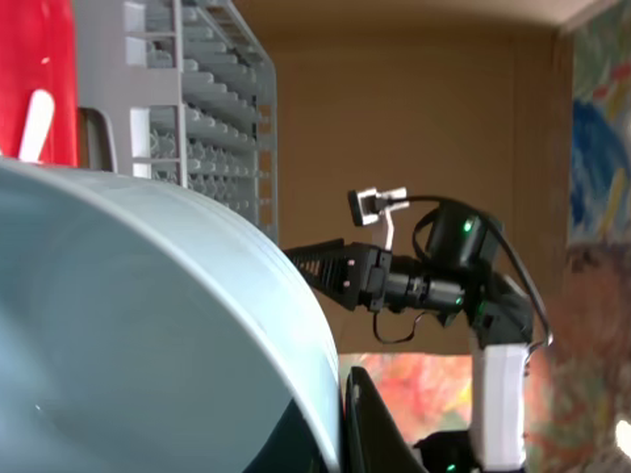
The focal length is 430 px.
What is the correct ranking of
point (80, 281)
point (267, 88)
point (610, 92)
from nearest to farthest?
point (80, 281) → point (267, 88) → point (610, 92)

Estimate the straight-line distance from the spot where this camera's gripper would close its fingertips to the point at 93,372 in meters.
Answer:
0.095

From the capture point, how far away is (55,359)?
0.144m

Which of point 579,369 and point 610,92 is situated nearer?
point 610,92

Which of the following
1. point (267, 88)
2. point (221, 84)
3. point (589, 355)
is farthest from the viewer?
point (589, 355)

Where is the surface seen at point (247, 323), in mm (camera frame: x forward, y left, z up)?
(69, 11, -14)

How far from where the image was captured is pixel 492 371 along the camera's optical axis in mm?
467

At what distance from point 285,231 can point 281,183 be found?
120mm

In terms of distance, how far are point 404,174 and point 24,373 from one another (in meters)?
0.949

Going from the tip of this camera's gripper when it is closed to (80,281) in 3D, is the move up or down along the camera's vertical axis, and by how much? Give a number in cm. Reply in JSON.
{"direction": "up", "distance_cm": 2.0}

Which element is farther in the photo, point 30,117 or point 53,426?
point 30,117

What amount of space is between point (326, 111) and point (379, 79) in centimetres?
14.4

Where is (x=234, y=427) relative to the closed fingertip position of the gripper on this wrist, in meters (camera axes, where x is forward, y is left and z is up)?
(0.051, 0.032, -0.031)

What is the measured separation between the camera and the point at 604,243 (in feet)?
7.837

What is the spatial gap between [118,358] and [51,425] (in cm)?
3.0

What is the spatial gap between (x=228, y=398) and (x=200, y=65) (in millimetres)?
637

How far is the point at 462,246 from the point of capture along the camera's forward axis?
1.446 feet

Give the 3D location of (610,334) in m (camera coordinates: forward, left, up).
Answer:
(2.495, -1.815, -0.603)

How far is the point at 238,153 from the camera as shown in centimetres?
85.3

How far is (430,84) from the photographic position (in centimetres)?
98.7

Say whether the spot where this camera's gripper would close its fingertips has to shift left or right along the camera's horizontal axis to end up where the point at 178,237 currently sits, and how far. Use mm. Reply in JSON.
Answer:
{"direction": "left", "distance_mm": 28}

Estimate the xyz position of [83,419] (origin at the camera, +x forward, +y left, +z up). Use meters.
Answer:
(0.147, 0.078, -0.062)

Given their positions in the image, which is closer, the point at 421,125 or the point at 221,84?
the point at 221,84

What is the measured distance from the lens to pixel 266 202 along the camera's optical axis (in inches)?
35.67

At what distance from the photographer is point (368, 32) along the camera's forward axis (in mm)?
946

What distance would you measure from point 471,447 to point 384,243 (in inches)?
11.88

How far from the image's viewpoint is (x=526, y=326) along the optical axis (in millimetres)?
448
